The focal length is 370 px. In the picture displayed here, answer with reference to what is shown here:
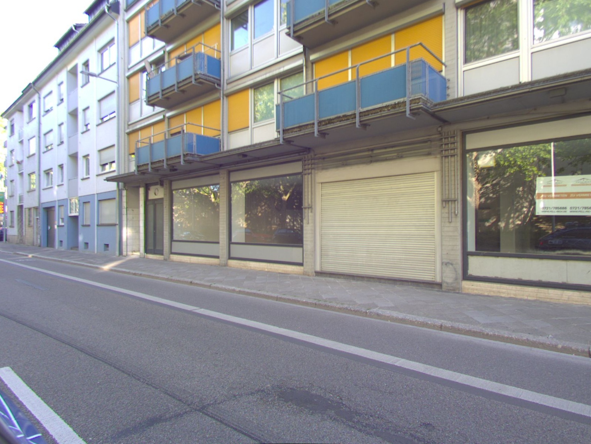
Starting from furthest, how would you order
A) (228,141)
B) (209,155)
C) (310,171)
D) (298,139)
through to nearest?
(228,141), (209,155), (310,171), (298,139)

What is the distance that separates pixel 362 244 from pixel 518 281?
3.52 meters

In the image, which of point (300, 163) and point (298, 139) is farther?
point (300, 163)

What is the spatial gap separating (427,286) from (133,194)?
51.1 feet

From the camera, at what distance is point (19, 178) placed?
3420 cm

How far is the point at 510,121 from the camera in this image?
23.8 feet

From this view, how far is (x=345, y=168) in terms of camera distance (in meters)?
9.82

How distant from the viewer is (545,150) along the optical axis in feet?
25.4

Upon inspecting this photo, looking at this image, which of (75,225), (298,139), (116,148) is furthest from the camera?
(75,225)

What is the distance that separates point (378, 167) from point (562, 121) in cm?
377

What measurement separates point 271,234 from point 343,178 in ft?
35.8

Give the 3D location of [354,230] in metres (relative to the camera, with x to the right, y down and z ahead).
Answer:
(1.54, 0.22, 9.66)

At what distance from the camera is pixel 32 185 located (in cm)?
3182

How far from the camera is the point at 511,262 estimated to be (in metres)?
7.23

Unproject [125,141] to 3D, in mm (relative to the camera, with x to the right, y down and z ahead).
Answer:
(-8548, -3913, 18588)

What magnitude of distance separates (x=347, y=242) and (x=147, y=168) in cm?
860

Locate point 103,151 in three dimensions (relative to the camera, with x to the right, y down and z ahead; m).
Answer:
(-10.69, -3.81, 20.61)

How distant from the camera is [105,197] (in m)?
20.3

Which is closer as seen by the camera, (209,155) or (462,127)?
(462,127)

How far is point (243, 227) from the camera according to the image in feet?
44.6

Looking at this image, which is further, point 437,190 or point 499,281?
point 437,190

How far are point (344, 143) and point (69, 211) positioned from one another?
2222cm

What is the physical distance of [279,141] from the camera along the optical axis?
1015cm
